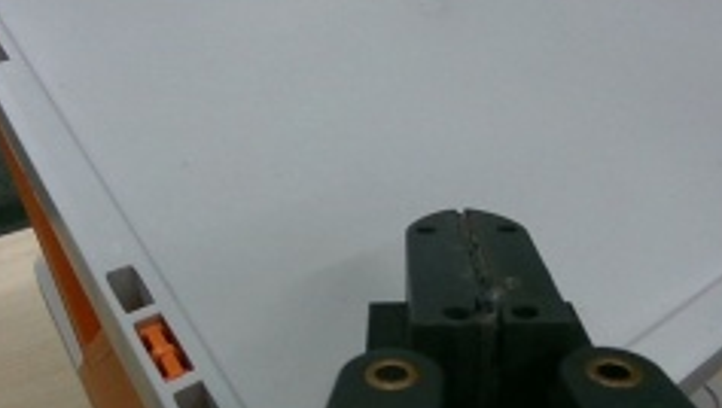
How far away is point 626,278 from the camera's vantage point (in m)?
0.114

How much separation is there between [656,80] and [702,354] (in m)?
0.111

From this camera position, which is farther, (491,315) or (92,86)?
(92,86)

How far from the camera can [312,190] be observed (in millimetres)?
133

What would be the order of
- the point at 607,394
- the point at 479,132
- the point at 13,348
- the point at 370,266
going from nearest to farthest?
the point at 607,394 < the point at 370,266 < the point at 479,132 < the point at 13,348

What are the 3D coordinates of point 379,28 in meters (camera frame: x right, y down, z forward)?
(0.006, -0.049, 0.188)

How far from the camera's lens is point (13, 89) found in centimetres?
14.6

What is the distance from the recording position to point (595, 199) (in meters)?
0.138

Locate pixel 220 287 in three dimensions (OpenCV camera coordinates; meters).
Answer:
(-0.023, 0.014, 0.113)

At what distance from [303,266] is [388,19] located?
0.108m

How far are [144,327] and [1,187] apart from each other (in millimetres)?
1357

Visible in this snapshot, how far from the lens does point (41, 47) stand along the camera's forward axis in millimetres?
165

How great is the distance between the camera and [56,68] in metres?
0.159

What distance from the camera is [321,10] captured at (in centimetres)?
19.4

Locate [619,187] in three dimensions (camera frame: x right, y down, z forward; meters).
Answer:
(0.057, -0.004, 0.142)

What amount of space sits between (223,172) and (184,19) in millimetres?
66

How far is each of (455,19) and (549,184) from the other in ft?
0.266

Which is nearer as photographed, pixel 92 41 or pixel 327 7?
pixel 92 41

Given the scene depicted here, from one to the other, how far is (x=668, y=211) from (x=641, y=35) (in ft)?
0.277

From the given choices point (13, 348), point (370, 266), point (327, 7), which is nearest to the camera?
point (370, 266)

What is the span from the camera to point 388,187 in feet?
0.414

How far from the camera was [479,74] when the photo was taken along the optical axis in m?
0.173

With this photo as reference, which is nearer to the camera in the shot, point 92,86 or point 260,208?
point 260,208
